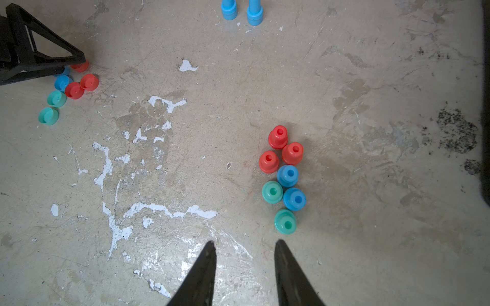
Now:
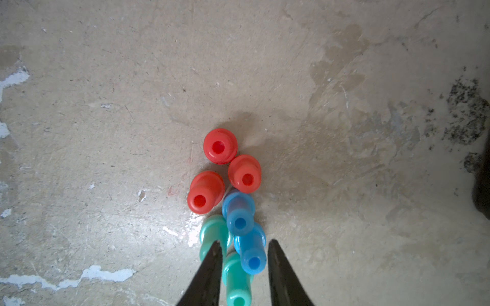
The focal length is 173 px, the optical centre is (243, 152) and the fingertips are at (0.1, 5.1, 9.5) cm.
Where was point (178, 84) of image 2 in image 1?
[256, 107]
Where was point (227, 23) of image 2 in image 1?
[284, 79]
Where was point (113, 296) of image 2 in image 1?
[202, 228]
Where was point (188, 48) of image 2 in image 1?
[262, 91]
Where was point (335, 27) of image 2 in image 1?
[347, 80]
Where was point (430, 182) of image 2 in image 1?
[436, 179]
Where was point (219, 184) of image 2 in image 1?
[277, 157]
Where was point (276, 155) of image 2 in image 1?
[312, 149]
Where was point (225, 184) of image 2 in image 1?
[279, 162]
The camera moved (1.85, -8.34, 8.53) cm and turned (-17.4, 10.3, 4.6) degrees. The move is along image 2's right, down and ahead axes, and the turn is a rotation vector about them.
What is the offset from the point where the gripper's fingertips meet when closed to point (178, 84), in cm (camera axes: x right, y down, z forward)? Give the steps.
In image 1: (256, 107)
Lens distortion: small
Without the rotation = (256, 107) rotated by (17.4, -10.3, -4.6) degrees = (218, 44)
Parallax in x = 218 − 178 = 40 px
Pixels from centre = 218 − 243 = -25 px
Depth = (focal length × move right − pixels from centre × move ahead) ÷ parallax = (173 × 1.85 − (-25) × 8.53) ÷ 40 = (320.05 − (-213.25)) ÷ 40 = 533.3 ÷ 40 = 13.3 cm
Right of the camera ≈ -5.0 cm
Down from the camera ≈ -4.9 cm
Offset = (right, down, depth) − fingertips = (-5.0, -4.9, 13.3) − (0.1, 5.1, 9.5) = (-5.1, -10.0, 3.8) cm
Between the fingers? no
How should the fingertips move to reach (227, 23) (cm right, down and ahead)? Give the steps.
In image 1: (284, 79)
Lens distortion: small
Without the rotation = (284, 79) rotated by (17.4, -10.3, -4.6) degrees = (248, 6)
Parallax in x = 248 − 227 = 21 px
Pixels from centre = 248 − 243 = 5 px
Depth = (focal length × move right − pixels from centre × move ahead) ÷ parallax = (173 × 1.85 − 5 × 8.53) ÷ 21 = (320.05 − 42.65) ÷ 21 = 277.4 ÷ 21 = 13.2 cm
Right of the camera ≈ -1.2 cm
Down from the camera ≈ -9.2 cm
Offset = (right, down, depth) − fingertips = (-1.2, -9.2, 13.2) − (0.1, 5.1, 9.5) = (-1.3, -14.3, 3.7) cm
Between the fingers? no
